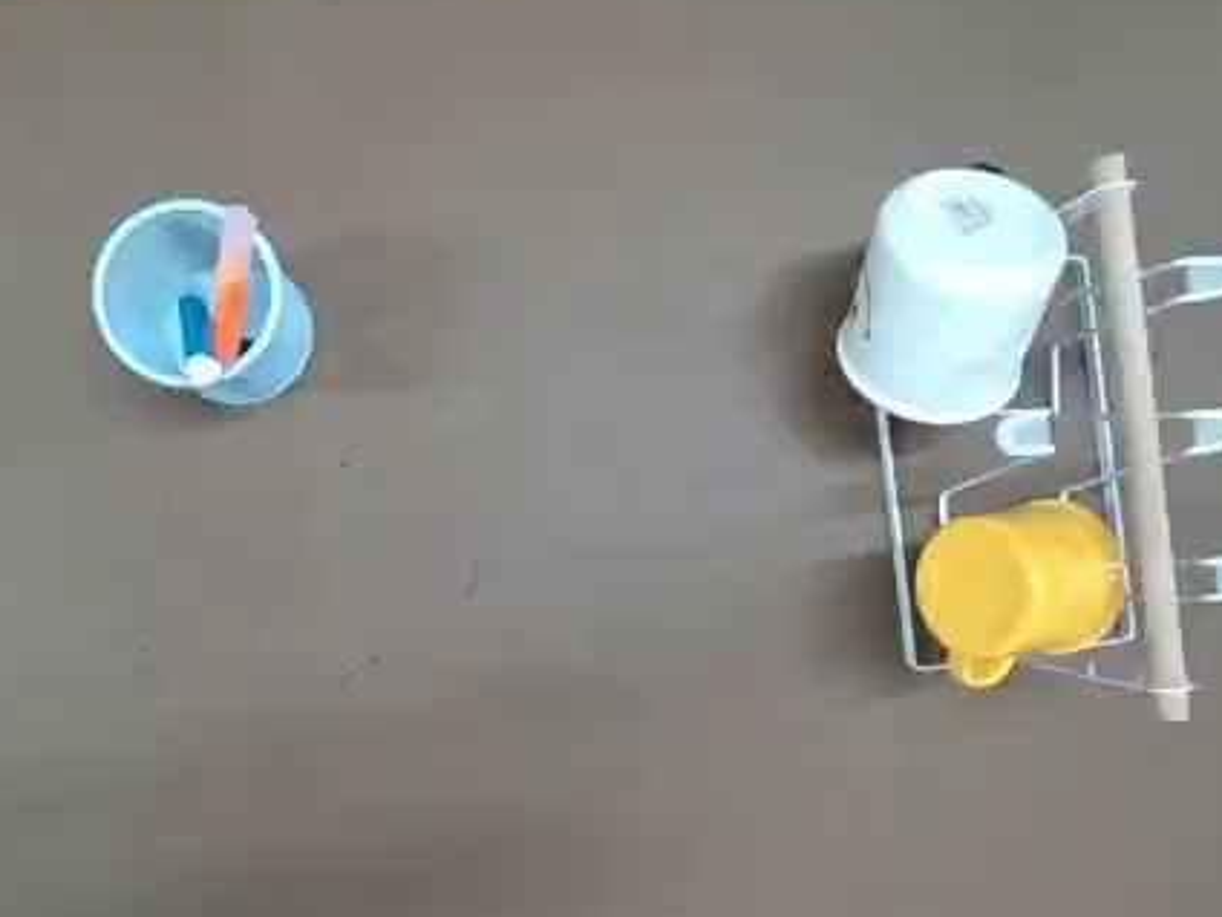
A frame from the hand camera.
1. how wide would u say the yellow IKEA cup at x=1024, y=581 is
about 9.8cm
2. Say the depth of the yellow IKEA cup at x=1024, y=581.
about 48.9cm
